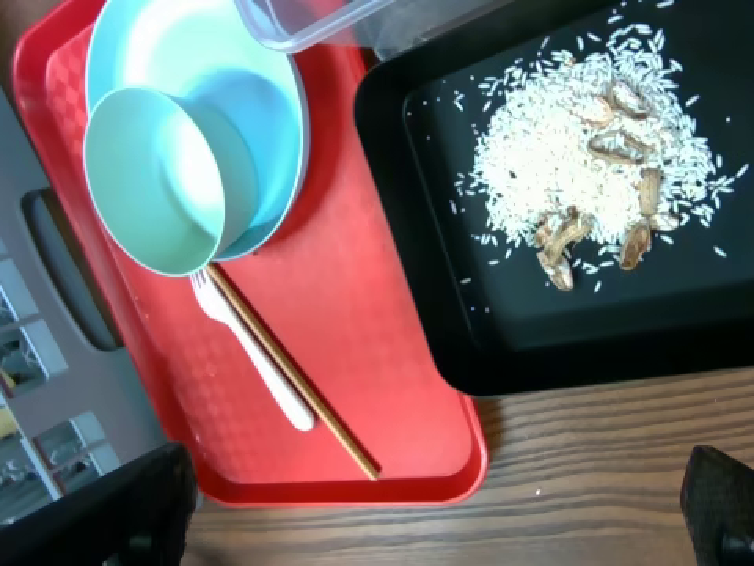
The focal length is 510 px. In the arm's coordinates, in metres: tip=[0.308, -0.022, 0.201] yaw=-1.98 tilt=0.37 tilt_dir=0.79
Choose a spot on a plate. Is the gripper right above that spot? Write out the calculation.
Plate: pixel (176, 47)
Spot straight below the gripper: (567, 245)
Error right in the picture ≈ -0.262 m
Error up in the picture ≈ 0.111 m
Picture right, in the arm's axes = (cos(yaw), sin(yaw)) = (cos(-1.98), sin(-1.98)) = (-0.398, -0.917)
Picture up, in the arm's axes = (-sin(yaw), cos(yaw)) = (0.917, -0.398)
Move = error right * picture right + error up * picture up = -0.262 * (-0.398, -0.917) + 0.111 * (0.917, -0.398) = (0.206, 0.196) m
New position = tip + move = (0.308, -0.022) + (0.206, 0.196) = (0.514, 0.174) m
Distance to move = sqrt(0.206^2 + 0.196^2) = 0.284 m
Lined up (within 0.02 m)? 0.284 >= 0.02, so no
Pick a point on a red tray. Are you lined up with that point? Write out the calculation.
Red tray: pixel (322, 285)
Spot straight below the gripper: (567, 245)
Error right in the picture ≈ -0.165 m
Error up in the picture ≈ -0.045 m
Picture right, in the arm's axes = (cos(yaw), sin(yaw)) = (cos(-1.98), sin(-1.98)) = (-0.398, -0.917)
Picture up, in the arm's axes = (-sin(yaw), cos(yaw)) = (0.917, -0.398)
Move = error right * picture right + error up * picture up = -0.165 * (-0.398, -0.917) + (-0.045) * (0.917, -0.398) = (0.024, 0.169) m
New position = tip + move = (0.308, -0.022) + (0.024, 0.169) = (0.332, 0.147) m
Distance to move = sqrt(0.024^2 + 0.169^2) = 0.171 m
Lined up (within 0.02 m)? 0.171 >= 0.02, so no
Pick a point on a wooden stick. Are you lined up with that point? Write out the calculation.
Wooden stick: pixel (280, 359)
Spot straight below the gripper: (567, 245)
Error right in the picture ≈ -0.204 m
Error up in the picture ≈ -0.107 m
Picture right, in the arm's axes = (cos(yaw), sin(yaw)) = (cos(-1.98), sin(-1.98)) = (-0.398, -0.917)
Picture up, in the arm's axes = (-sin(yaw), cos(yaw)) = (0.917, -0.398)
Move = error right * picture right + error up * picture up = -0.204 * (-0.398, -0.917) + (-0.107) * (0.917, -0.398) = (-0.017, 0.230) m
New position = tip + move = (0.308, -0.022) + (-0.017, 0.230) = (0.291, 0.208) m
Distance to move = sqrt((-0.017)^2 + 0.230^2) = 0.231 m
Lined up (within 0.02 m)? 0.231 >= 0.02, so no
